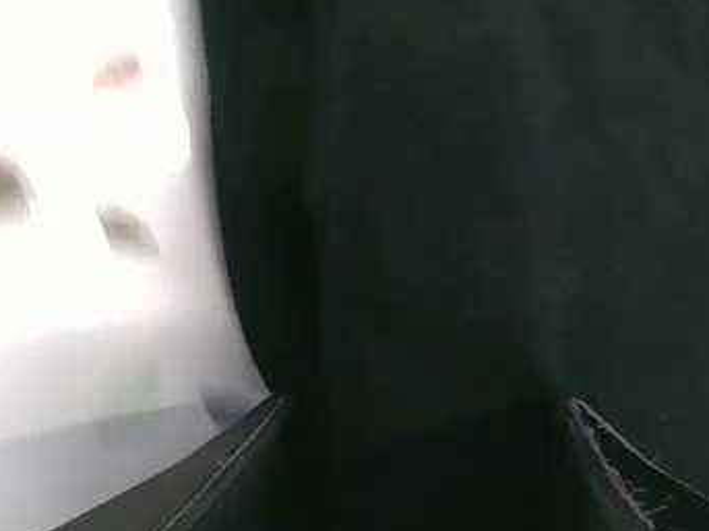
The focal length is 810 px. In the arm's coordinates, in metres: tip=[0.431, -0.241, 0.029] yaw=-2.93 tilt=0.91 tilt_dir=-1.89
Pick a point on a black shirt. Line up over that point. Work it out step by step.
Black shirt: at (623, 153)
Where the gripper would land: (415, 412)
Error right in the image ≈ 0.057 m
Error up in the image ≈ 0.050 m
Image right, in the arm's axes = (cos(yaw), sin(yaw)) = (cos(-2.93), sin(-2.93)) = (-0.978, -0.210)
Image up, in the arm's axes = (-sin(yaw), cos(yaw)) = (0.210, -0.978)
Move = error right · image right + error up · image up = 0.057 · (-0.978, -0.210) + 0.050 · (0.210, -0.978) = (-0.045, -0.061) m
Goal = tip + move = (0.431, -0.241) + (-0.045, -0.061) = (0.386, -0.302) m
Distance to move = √((-0.045)² + (-0.061)²) = 0.076 m
Already lined up (within 0.02 m)? 0.076 ≥ 0.02, so no
